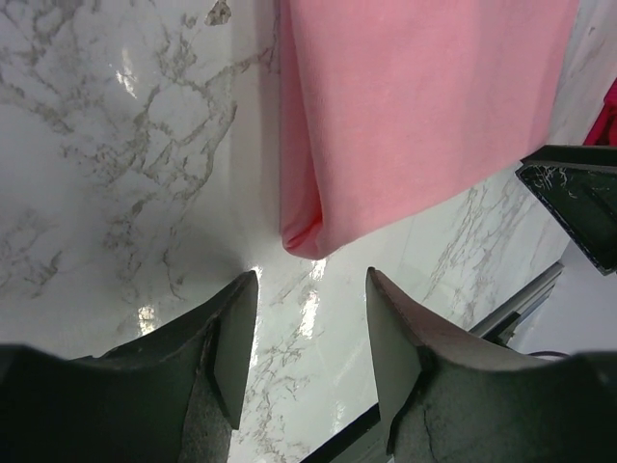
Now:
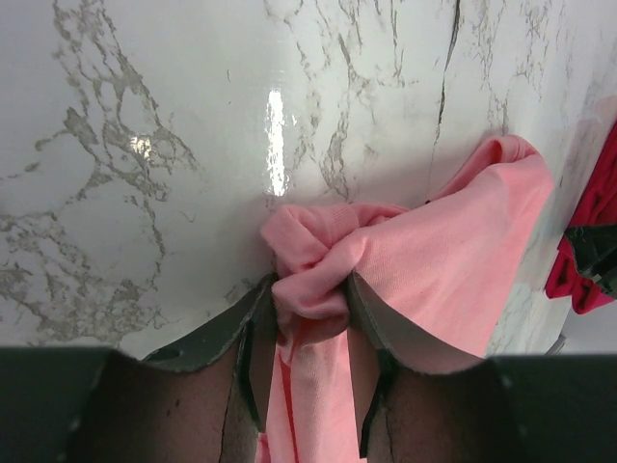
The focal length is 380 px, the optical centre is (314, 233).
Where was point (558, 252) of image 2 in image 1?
[603, 107]
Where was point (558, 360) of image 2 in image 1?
on the gripper
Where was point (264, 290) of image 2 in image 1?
on the gripper
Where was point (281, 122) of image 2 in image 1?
out of view
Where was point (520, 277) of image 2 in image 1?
[572, 96]
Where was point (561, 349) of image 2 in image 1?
[558, 280]
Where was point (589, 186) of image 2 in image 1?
out of view
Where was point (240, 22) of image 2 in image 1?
out of view
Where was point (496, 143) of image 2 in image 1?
out of view
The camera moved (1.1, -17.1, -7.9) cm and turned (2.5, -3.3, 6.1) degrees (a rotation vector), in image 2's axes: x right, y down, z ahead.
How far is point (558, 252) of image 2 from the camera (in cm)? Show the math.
Match in image 1: (603, 107)
Lens distortion: small
With the camera's turn undone = (603, 107) rotated by (-2.5, 3.3, -6.1) degrees = (619, 88)
Parallax in y = 88 - 252 = -164 px
Pixels from centre = 88 - 233 = -145 px
Depth = (focal length * move down - pixels from centre * move ahead) / parallax = (380 * (-17.1) - (-145) * (-7.9)) / (-164) = (-6498 - 1145.5) / (-164) = -7643.5 / (-164) = 46.6 cm
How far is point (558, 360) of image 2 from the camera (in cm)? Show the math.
Match in image 1: it moves with the camera, so can't triangulate
Depth by eye: about 3.3 cm
